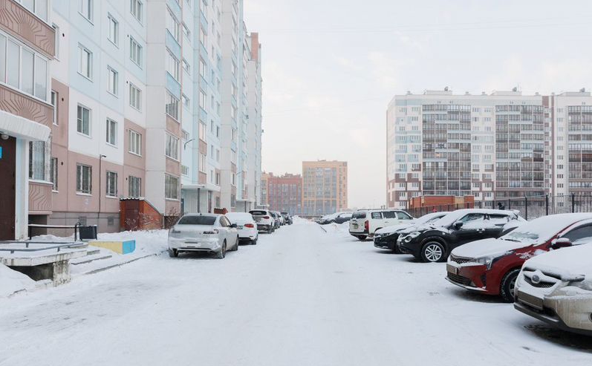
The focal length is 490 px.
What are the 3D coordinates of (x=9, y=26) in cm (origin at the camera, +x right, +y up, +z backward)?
(-837, 456, -1521)

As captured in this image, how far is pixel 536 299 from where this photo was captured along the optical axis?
5.78 m

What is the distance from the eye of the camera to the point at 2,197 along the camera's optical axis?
14.3 metres

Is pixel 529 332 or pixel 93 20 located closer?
pixel 529 332

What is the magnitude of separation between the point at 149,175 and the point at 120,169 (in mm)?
4237

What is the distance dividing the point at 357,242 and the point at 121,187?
13.3 metres

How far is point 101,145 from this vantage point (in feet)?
83.6

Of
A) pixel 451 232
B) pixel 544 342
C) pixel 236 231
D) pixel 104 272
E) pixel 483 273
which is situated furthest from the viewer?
pixel 236 231

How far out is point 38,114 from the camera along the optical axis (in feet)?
54.9

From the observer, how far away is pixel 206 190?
49.3 metres

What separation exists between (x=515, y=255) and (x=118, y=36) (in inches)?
995

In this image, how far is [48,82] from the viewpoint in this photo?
57.2 ft

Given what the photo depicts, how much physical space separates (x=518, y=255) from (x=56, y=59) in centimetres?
1896

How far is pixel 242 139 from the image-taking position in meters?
77.7

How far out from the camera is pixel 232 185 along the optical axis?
63469 mm

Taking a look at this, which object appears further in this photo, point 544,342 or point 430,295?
point 430,295

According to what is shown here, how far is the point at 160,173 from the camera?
32053 millimetres

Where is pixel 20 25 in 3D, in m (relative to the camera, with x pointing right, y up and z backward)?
(-8.33, 4.74, -15.72)

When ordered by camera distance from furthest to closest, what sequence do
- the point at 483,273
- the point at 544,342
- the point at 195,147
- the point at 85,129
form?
the point at 195,147, the point at 85,129, the point at 483,273, the point at 544,342

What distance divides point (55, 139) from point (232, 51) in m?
45.6

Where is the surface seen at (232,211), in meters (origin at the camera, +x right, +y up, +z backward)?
(-8.54, -3.98, -68.02)

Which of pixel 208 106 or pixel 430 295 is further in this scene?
pixel 208 106

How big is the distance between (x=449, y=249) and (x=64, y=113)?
16863 millimetres
